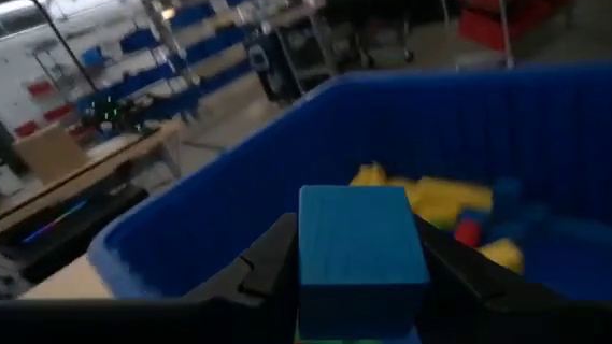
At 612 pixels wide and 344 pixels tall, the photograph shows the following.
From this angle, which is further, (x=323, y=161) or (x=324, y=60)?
(x=324, y=60)

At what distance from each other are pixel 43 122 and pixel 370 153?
453.3cm

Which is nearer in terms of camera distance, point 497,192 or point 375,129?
point 497,192

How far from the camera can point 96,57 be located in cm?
433.9

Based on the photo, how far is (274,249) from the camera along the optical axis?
79 mm

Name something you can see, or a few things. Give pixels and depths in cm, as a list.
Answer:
- blue block [361, 255]: 7.8 cm

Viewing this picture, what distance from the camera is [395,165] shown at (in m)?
0.570

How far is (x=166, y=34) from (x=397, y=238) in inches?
211.40

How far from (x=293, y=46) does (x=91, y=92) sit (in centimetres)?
249.6

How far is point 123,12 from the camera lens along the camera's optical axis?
14.689 ft

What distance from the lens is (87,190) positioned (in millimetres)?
2011

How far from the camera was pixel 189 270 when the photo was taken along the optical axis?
443 mm

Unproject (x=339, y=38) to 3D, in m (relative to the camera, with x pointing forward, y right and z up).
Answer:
(3.549, 0.347, 1.376)

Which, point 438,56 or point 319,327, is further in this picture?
point 438,56

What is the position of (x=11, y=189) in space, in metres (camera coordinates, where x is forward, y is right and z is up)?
(2.190, -1.800, -0.108)

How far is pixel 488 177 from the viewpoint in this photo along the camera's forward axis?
1.503ft

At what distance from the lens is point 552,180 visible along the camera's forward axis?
1.304ft

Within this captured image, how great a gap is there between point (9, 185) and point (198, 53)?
3.313 m
